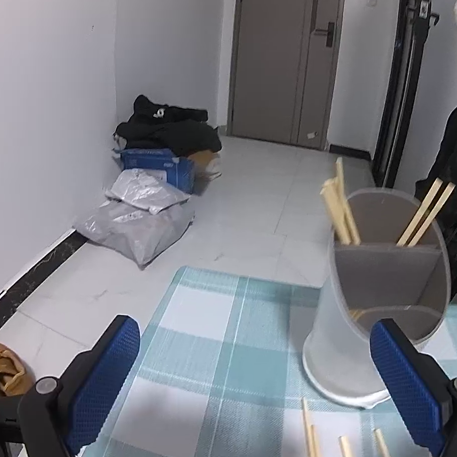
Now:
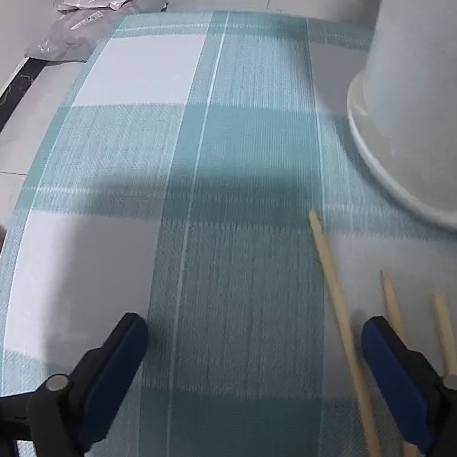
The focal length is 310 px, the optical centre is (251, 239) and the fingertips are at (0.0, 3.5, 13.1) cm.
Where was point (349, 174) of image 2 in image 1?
[300, 382]
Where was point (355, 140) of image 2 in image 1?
[304, 366]
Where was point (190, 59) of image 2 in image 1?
[225, 312]
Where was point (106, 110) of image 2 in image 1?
[180, 335]
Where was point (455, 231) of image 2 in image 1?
[357, 406]
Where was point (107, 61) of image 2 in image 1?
[178, 301]
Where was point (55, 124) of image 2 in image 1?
[148, 333]
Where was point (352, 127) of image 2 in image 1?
[303, 360]
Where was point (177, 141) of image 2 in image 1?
[218, 362]
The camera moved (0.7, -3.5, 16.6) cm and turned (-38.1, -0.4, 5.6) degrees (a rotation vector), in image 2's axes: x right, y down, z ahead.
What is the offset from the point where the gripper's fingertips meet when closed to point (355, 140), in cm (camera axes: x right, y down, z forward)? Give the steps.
In image 1: (304, 366)
Lens distortion: noticeable, but triangulation still works here
Corrected for the turn = (304, 366) rotated by (38.1, 0.4, -5.6) degrees = (306, 146)
Parallax in x = 306 - 355 = -49 px
Pixels from centre = 306 - 251 = 55 px
Depth = (focal length · move right - pixels from centre · move ahead) / parallax = (310 · 0.7 - 55 · 16.6) / (-49) = (217 - 913) / (-49) = -696 / (-49) = 14.2 cm
Right of the camera ≈ 5.2 cm
Down from the camera ≈ -5.0 cm
From the fingertips = (right, down, depth) - fingertips = (5.2, -5.0, 14.2) - (0.0, 3.5, 13.1) = (5.2, -8.5, 1.1) cm
Between the fingers? no
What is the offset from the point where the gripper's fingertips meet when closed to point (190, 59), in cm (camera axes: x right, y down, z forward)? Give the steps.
In image 1: (225, 312)
Lens distortion: too large to triangulate
Depth by eye ≈ 17.1 cm
Right of the camera ≈ -3.9 cm
Down from the camera ≈ -11.6 cm
From the fingertips = (right, down, depth) - fingertips = (-3.9, -11.6, 17.1) - (0.0, 3.5, 13.1) = (-3.9, -15.1, 4.0) cm
Between the fingers? no
